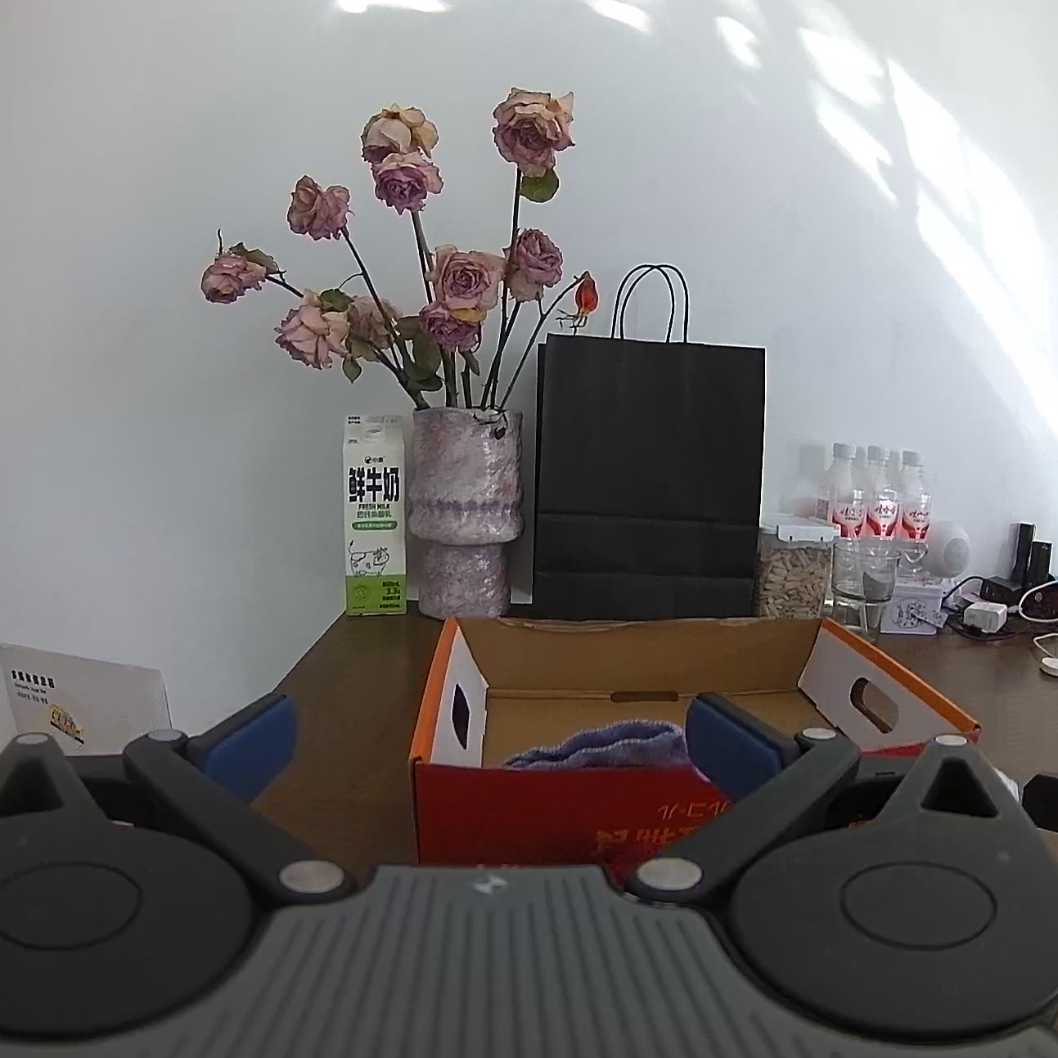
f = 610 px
Could you tell me whether the milk carton would fit into a gap 0.053 meters wide?
no

the depth at the red cardboard box? Use meters. Answer in a sentence.
It's roughly 0.504 meters from the lens.

Measure the milk carton for me, longest side. Use meters. Answer in a sentence.
It measures roughly 0.235 meters.

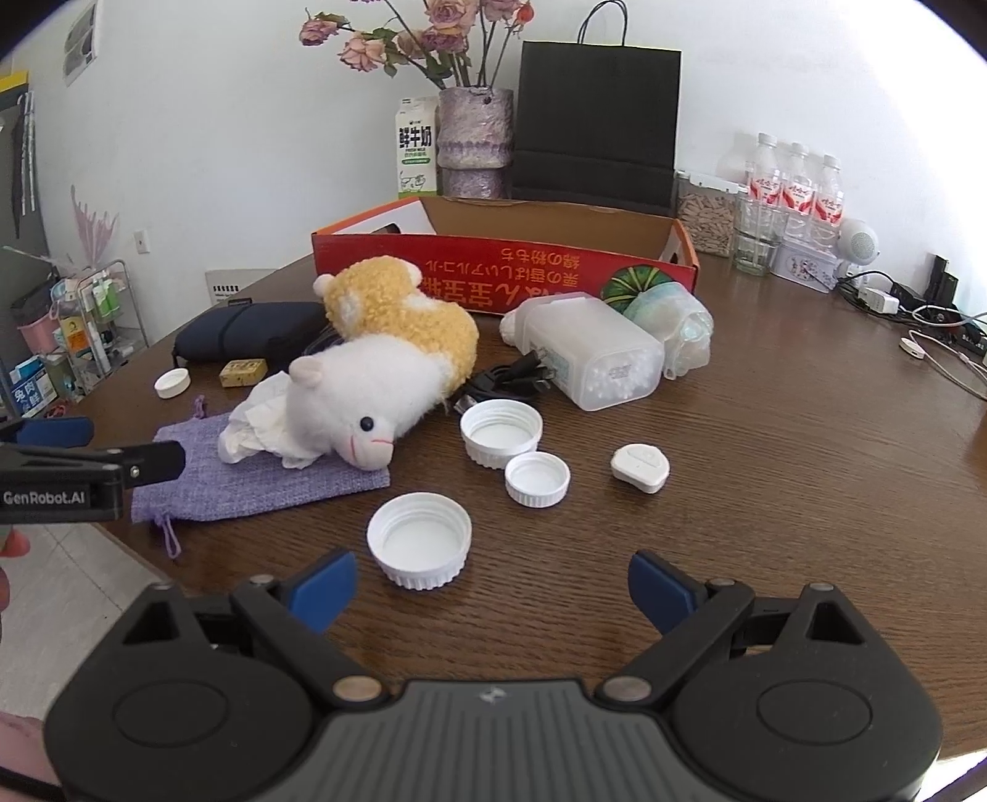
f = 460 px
Could you tell me whether the wide white plastic cap located at (419,535) would fit into a gap 0.09 meters wide?
yes

the depth at the yellow-and-white plush toy? Use meters. Answer in a sentence.
It's roughly 0.223 meters from the lens.

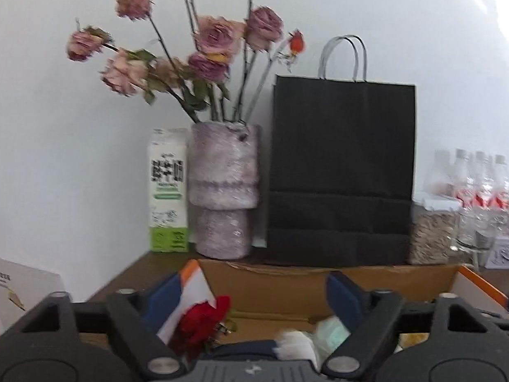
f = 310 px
the depth at the milk carton? Use meters. Answer in a sentence.
It's roughly 0.547 meters from the lens.

